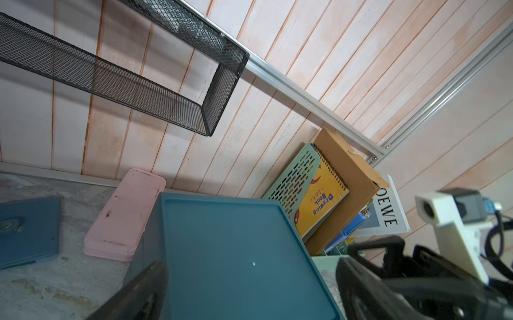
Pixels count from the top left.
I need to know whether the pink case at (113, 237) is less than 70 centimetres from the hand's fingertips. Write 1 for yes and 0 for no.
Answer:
1
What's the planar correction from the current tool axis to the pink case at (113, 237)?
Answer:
left 24.8 centimetres, down 16.7 centimetres
